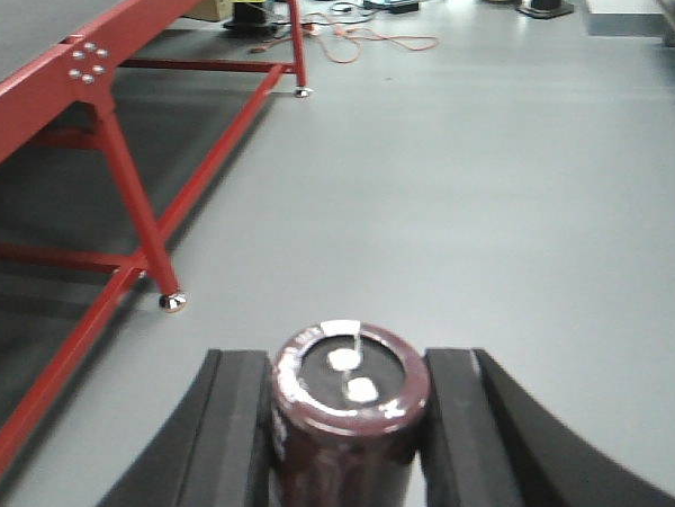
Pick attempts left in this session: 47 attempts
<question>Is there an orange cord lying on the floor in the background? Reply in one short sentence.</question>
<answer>Yes, an orange cord lies on the floor in the background.</answer>
<question>How far off is the spot at pixel (x=39, y=166) from whoever took this picture? In meters, please.</question>
<answer>~2.22 meters</answer>
<question>Please give distance of the point at (x=349, y=409) from the spot at pixel (x=39, y=166). In meters, please.</question>
<answer>~2.45 meters</answer>
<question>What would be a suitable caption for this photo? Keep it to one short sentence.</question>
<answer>A gripper holds a dark, shiny round object above a grey floor beside a red metal frame.</answer>
<question>Find the depth of the point at (x=349, y=409). In meters, please.</question>
<answer>~0.11 meters</answer>
<question>Between the spot at pixel (x=330, y=25) and the spot at pixel (x=98, y=259), what's closest to the camera?</question>
<answer>the spot at pixel (x=98, y=259)</answer>
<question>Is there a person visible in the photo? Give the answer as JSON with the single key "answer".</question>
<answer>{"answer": "no"}</answer>
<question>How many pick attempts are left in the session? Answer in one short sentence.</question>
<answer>There are 47 attempts left.</answer>
